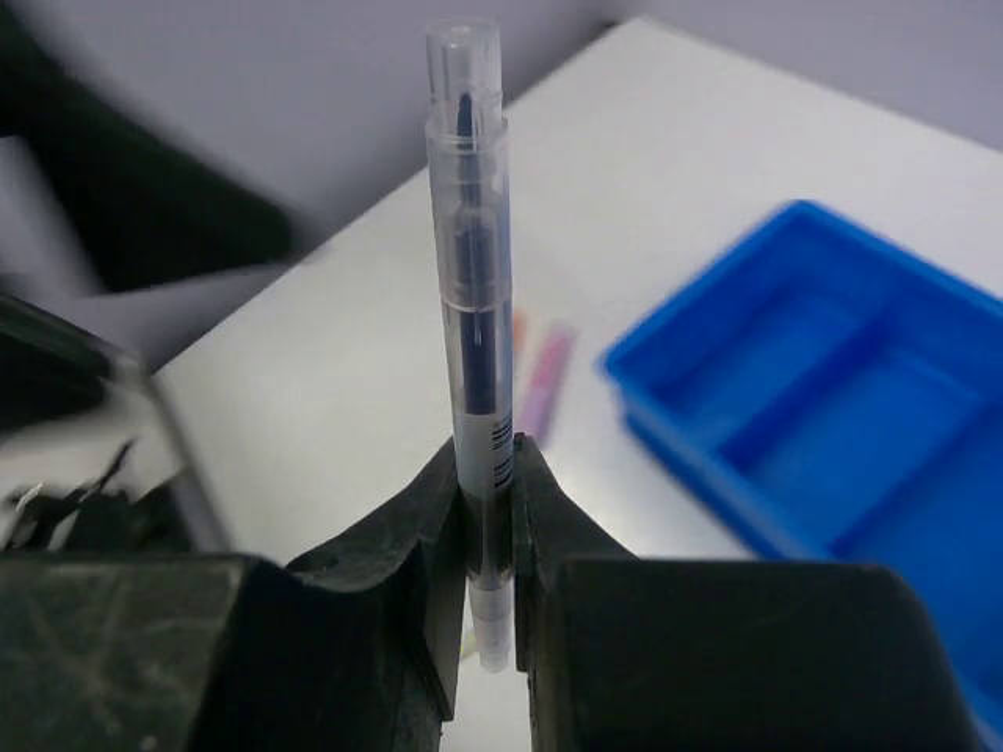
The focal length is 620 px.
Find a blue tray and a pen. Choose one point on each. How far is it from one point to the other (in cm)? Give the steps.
Blue tray: at (817, 384), depth ≈ 42.9 cm
Pen: at (464, 132), depth ≈ 7.8 cm
Difference across the image ≈ 22.1 cm
Depth difference = 42.9 - 7.8 = 35.1 cm
Distance = √(difference across the image² + depth difference²) = √(22.1² + 35.1²) = 41.5 cm
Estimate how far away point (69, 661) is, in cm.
3.1
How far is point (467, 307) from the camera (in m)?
0.091
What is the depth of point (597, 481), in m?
0.456
